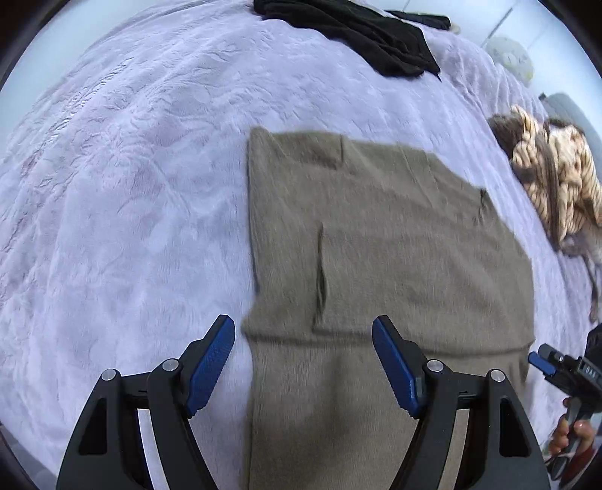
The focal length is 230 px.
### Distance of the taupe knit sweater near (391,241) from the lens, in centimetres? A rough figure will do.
20 cm

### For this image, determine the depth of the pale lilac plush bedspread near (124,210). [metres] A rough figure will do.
0.15 m

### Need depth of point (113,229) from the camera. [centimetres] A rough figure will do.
14 cm

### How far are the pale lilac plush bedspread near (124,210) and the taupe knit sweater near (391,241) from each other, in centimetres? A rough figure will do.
23 cm

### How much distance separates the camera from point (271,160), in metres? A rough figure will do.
0.18 m

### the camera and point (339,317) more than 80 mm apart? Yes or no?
yes

